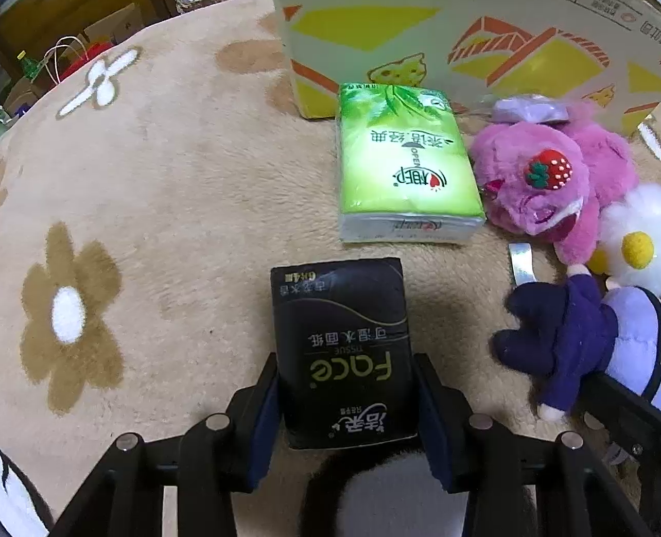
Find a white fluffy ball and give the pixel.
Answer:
[646,242]

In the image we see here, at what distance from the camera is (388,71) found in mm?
124

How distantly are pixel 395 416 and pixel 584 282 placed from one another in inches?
3.76

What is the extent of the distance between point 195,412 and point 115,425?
0.05m

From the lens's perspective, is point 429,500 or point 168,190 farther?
point 168,190

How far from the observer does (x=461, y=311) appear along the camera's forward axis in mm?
122

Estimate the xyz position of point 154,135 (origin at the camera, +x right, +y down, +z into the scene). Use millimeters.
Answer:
(-108, -81, 160)

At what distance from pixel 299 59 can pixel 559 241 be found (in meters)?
0.14

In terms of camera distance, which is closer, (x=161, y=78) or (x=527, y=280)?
(x=527, y=280)

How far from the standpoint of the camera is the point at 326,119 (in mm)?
153

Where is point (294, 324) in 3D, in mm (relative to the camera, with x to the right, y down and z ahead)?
(-12, 18, 101)

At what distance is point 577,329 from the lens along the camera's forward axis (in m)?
0.09

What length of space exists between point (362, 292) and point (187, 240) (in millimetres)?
88

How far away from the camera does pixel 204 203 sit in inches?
5.62

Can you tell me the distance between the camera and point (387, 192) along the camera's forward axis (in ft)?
0.34

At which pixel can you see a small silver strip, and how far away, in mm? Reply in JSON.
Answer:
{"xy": [521, 263], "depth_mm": 124}

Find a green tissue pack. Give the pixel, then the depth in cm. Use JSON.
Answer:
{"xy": [405, 170], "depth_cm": 10.6}

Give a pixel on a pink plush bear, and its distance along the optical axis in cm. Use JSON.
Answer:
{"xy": [554, 180], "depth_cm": 9.2}

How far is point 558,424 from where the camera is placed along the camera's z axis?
103 millimetres

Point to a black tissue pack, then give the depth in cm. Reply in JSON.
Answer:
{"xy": [342, 345], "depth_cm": 9.9}

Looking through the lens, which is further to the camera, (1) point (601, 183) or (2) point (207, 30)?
(2) point (207, 30)

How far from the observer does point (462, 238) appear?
0.12 meters

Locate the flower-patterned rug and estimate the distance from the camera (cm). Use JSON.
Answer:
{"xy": [122, 202], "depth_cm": 14.8}
